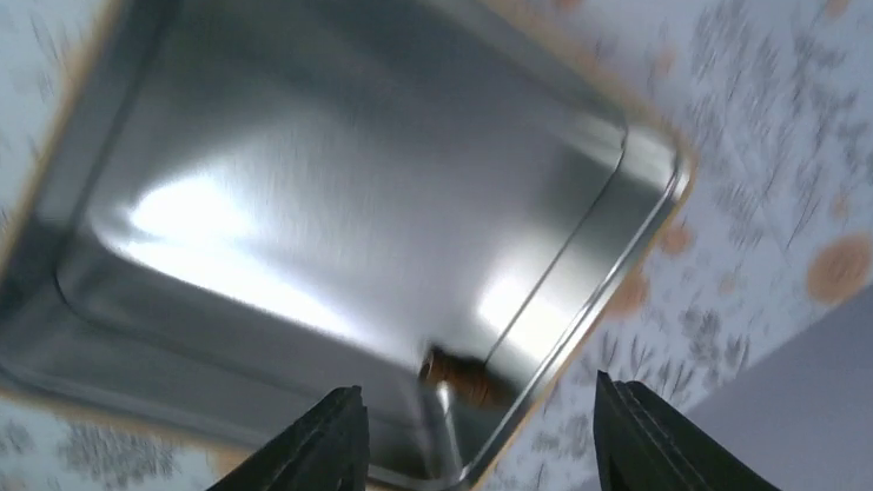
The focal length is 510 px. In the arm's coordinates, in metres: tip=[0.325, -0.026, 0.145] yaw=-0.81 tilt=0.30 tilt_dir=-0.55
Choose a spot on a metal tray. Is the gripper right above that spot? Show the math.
Metal tray: at (348, 192)
Where the gripper would land: (402, 204)
Gap right in the picture ≈ -0.022 m
Gap up in the picture ≈ 0.007 m
Picture right, in the arm's axes = (cos(yaw), sin(yaw)) = (cos(-0.81), sin(-0.81)) = (0.689, -0.724)
Picture up, in the arm's axes = (-sin(yaw), cos(yaw)) = (0.724, 0.689)
Move = gap right × picture right + gap up × picture up = -0.022 × (0.689, -0.724) + 0.007 × (0.724, 0.689) = (-0.010, 0.021) m
New position = tip + move = (0.325, -0.026) + (-0.010, 0.021) = (0.315, -0.005) m
Length of the move = √((-0.010)² + 0.021²) = 0.023 m
Lined up (within 0.02 m)? 0.023 ≥ 0.02, so no
